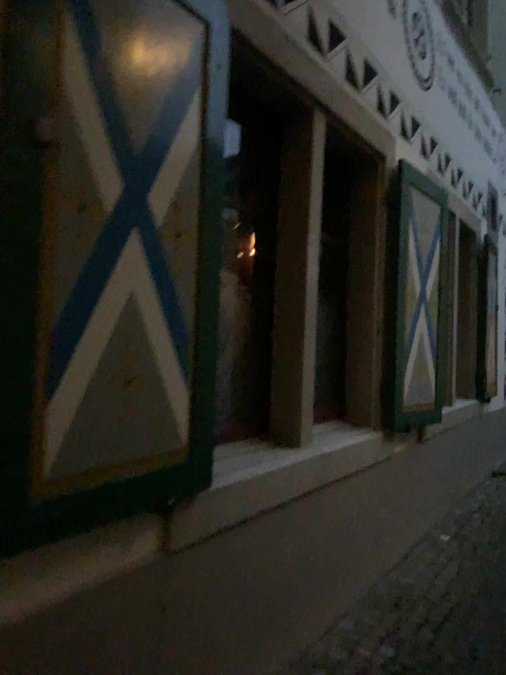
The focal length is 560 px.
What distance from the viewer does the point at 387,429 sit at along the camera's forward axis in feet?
10.4

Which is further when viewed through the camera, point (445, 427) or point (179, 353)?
point (445, 427)

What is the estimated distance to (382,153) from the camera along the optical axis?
10.4ft

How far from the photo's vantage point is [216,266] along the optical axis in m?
1.77

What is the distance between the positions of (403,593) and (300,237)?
1.93 meters

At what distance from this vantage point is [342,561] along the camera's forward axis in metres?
2.71

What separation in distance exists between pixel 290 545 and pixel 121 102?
175cm

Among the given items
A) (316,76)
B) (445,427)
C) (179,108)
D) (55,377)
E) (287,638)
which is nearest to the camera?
(55,377)

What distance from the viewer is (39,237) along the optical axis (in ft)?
3.95

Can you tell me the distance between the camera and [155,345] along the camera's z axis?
1539mm

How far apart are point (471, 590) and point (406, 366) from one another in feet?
4.08

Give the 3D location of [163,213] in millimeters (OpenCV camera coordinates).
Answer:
(-245, -322, 1551)

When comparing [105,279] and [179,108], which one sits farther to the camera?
[179,108]

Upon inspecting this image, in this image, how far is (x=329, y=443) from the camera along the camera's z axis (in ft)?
8.77

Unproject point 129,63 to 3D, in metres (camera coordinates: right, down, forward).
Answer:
(-0.31, -0.68, 1.43)

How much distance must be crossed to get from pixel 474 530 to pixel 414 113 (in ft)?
9.38

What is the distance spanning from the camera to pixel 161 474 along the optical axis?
156 centimetres

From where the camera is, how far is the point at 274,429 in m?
2.48

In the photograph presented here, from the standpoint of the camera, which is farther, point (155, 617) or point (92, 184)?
point (155, 617)

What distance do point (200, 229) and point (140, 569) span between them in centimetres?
100

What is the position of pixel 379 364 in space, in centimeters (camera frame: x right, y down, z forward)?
(71, 19, 313)

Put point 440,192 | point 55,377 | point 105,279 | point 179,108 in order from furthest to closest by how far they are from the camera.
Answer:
point 440,192, point 179,108, point 105,279, point 55,377

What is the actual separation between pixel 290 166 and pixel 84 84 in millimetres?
1338
